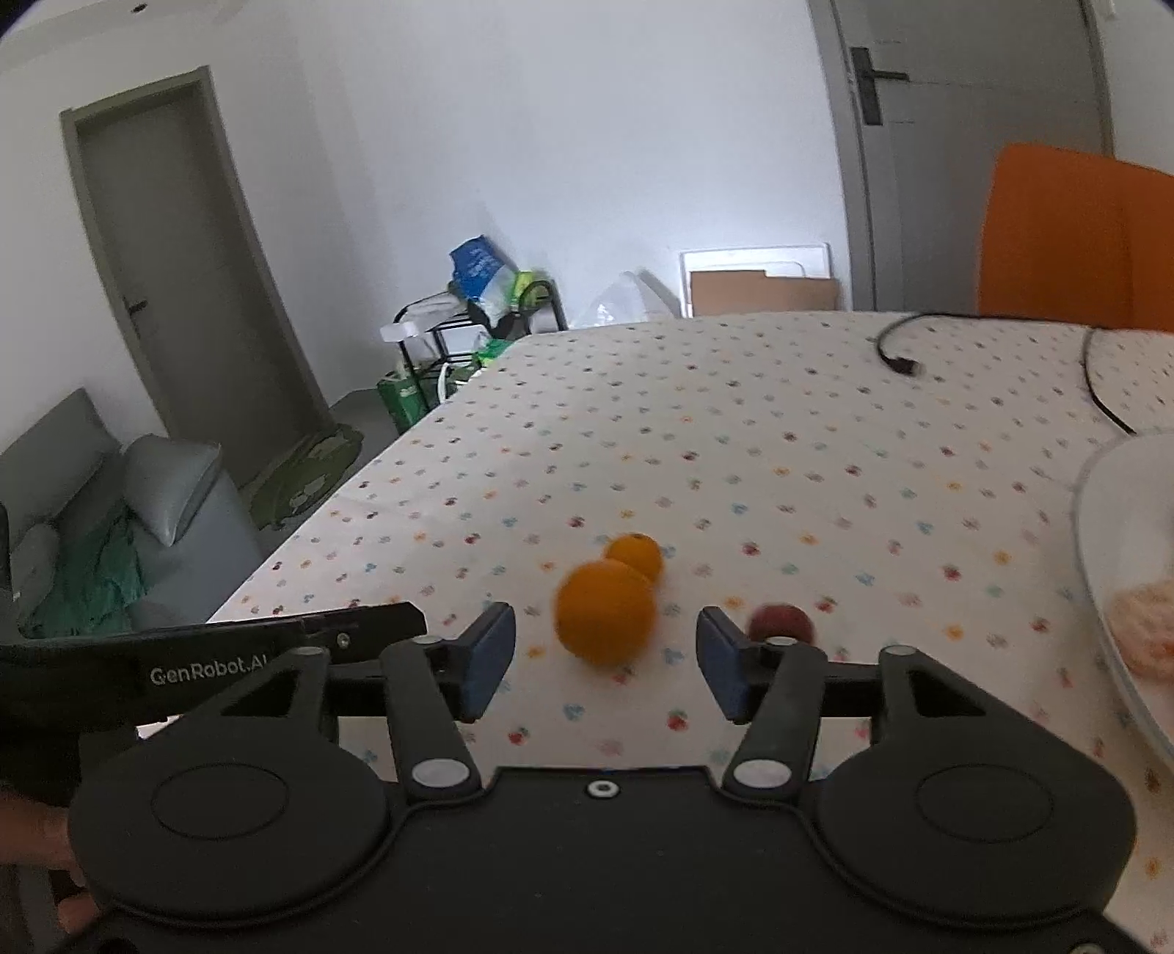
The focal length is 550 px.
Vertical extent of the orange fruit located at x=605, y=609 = 3.8 centimetres
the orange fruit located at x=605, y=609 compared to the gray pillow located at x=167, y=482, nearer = the orange fruit
